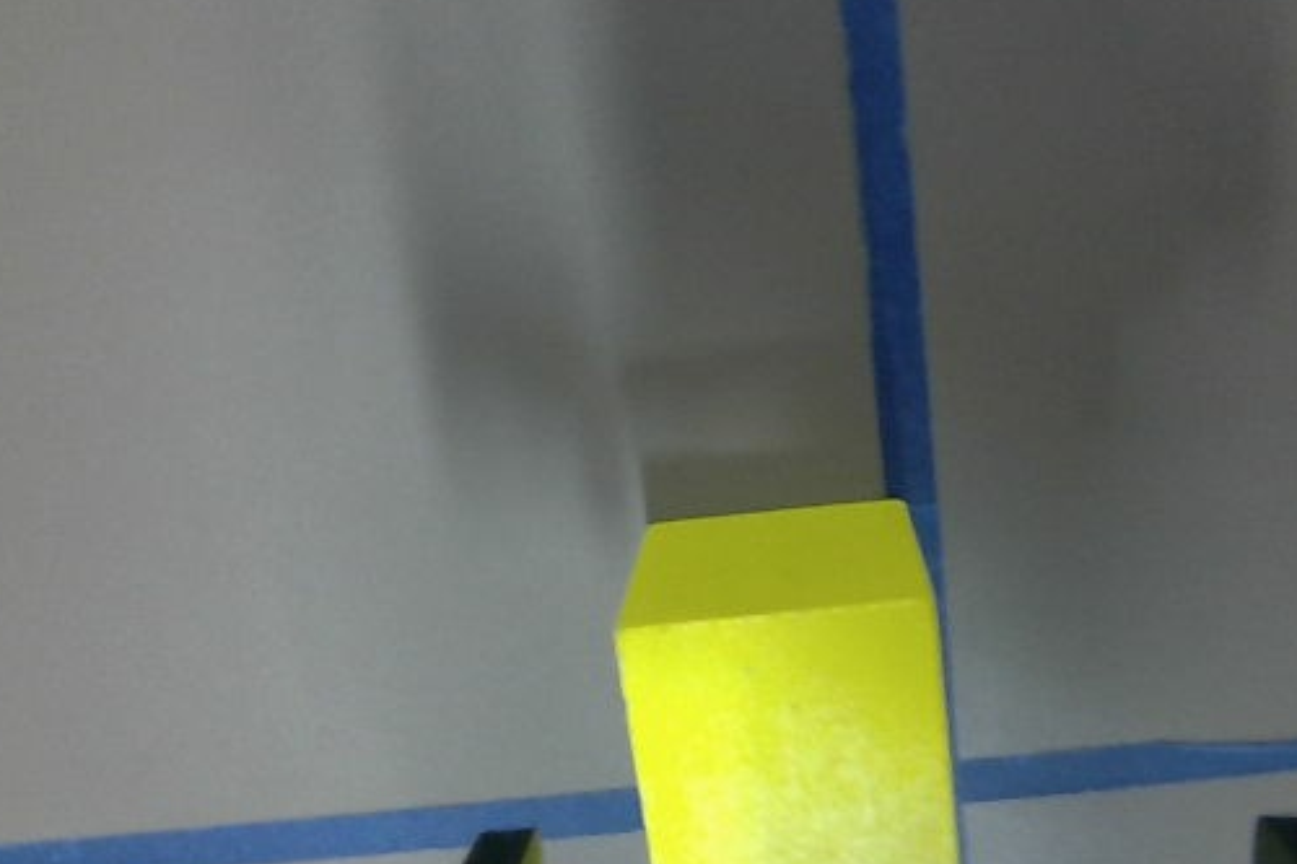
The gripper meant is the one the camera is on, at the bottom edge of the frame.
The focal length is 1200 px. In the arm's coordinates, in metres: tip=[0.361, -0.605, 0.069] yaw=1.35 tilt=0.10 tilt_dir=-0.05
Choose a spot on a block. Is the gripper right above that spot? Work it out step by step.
Block: at (776, 631)
Spot straight below the gripper: (875, 752)
Offset right in the picture: about -0.015 m
Offset up in the picture: about 0.020 m
Picture right, in the arm's axes = (cos(yaw), sin(yaw)) = (cos(1.35), sin(1.35)) = (0.219, 0.976)
Picture up, in the arm's axes = (-sin(yaw), cos(yaw)) = (-0.976, 0.219)
Move = offset right * picture right + offset up * picture up = -0.015 * (0.219, 0.976) + 0.020 * (-0.976, 0.219) = (-0.023, -0.010) m
Goal = tip + move = (0.361, -0.605) + (-0.023, -0.010) = (0.338, -0.615) m
Distance to move = sqrt((-0.023)^2 + (-0.010)^2) = 0.025 m
Lined up (within 0.02 m)? 0.025 >= 0.02, so no
